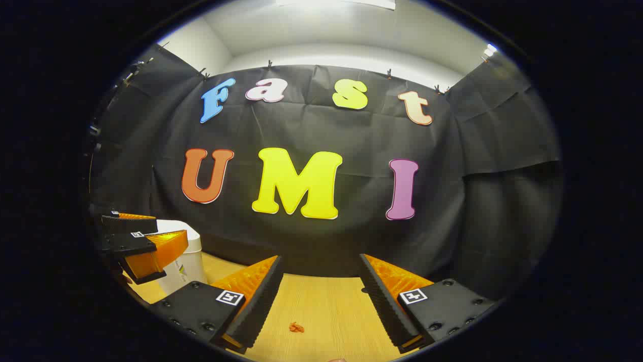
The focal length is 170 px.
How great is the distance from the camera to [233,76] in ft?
2.580

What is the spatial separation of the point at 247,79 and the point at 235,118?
385 mm

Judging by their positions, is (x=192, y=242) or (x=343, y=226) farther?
(x=343, y=226)

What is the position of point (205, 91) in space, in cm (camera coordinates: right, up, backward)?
(-83.9, 74.9, -76.6)

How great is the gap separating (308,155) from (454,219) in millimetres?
886

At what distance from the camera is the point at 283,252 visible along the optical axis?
0.635m

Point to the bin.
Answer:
(186, 266)

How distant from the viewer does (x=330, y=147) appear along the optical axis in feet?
2.323

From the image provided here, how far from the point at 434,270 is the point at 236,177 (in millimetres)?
1227

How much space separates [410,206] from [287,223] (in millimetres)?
561

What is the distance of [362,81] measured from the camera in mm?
816

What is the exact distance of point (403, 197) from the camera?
66.8 centimetres

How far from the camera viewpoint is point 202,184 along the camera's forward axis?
25.87 inches

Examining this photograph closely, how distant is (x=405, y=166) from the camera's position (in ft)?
2.270

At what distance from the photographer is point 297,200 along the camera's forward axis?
65.5cm

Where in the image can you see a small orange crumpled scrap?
(295, 327)

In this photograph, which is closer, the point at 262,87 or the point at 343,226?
the point at 343,226

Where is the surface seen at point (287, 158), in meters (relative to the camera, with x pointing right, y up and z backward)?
(-0.149, 0.112, -0.689)

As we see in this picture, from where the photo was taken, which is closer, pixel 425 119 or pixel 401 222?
pixel 401 222
